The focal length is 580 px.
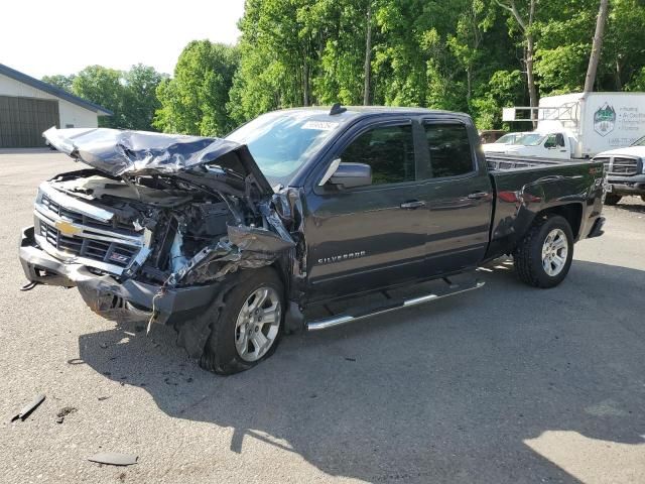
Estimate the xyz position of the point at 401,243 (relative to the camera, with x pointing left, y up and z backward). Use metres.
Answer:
(-0.69, -0.01, -5.07)

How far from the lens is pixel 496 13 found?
110 ft

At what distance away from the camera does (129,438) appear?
3.34 metres

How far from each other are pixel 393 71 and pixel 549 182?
33220mm

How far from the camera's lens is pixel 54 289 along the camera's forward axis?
19.3ft

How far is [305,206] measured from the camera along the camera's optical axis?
14.2ft

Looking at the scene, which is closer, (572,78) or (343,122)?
(343,122)

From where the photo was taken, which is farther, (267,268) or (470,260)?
(470,260)

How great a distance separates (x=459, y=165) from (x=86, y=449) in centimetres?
403

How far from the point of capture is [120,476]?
9.83ft

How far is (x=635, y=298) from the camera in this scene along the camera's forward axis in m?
6.51

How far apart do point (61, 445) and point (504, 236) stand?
15.2 feet

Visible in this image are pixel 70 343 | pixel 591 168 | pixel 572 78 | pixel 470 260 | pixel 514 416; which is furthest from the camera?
pixel 572 78

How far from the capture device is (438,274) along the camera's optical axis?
564cm

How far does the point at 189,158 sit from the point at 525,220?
3983 millimetres

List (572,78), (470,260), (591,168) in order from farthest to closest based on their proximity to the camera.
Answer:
(572,78)
(591,168)
(470,260)

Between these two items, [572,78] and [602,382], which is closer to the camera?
[602,382]

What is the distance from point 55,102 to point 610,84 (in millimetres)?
40136

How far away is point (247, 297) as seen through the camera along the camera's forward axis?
4.06 metres

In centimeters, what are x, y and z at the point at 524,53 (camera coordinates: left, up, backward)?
(-1208, 1123, -3481)

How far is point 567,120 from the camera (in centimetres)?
2328

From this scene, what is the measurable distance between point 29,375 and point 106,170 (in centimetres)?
151

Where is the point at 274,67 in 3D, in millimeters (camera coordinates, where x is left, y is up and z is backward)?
(3629, 13255, -44156)
